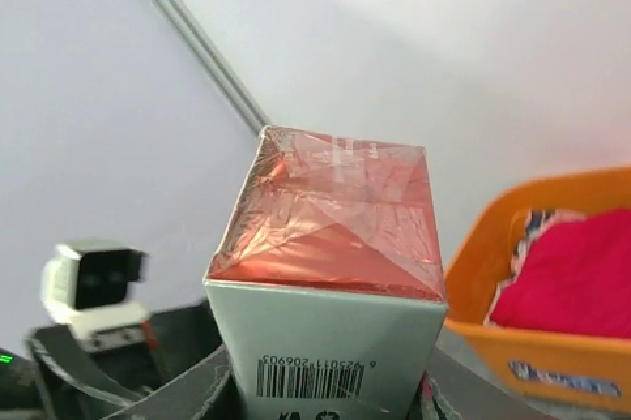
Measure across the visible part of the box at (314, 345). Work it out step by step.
Physical size ≈ 3.5 cm
Opposite edges: (226, 345), (434, 345)
Apparent size = 434 - 226 = 208 px
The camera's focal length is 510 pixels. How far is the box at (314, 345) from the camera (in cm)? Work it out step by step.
Depth = focal length × physical size / apparent size = 510 × 3.5 / 208 = 8.6 cm
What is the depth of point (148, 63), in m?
0.861
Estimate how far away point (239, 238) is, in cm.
8.6
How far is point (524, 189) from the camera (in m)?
0.732
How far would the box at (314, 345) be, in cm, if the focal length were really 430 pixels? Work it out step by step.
Depth = focal length × physical size / apparent size = 430 × 3.5 / 208 = 7.2 cm
